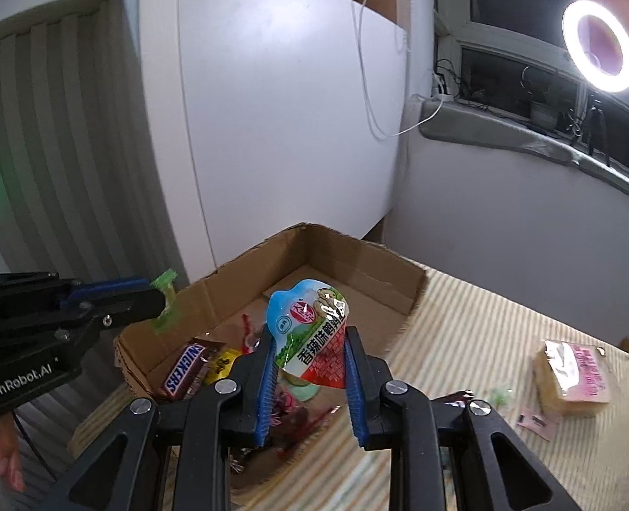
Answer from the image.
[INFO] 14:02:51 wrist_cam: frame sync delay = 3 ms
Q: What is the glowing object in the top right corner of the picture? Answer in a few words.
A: A ring light
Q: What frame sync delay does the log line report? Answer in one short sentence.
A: The log line reports a frame sync delay of 3 ms.
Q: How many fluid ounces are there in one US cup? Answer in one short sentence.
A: There are 8 US fluid ounces in one US cup.
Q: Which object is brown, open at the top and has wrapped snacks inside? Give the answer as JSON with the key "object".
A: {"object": "cardboard box"}
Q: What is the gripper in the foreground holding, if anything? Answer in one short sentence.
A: It is holding a small, colourful packet in blue, white, green and red.
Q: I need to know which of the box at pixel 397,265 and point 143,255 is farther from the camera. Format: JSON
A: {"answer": "point 143,255"}
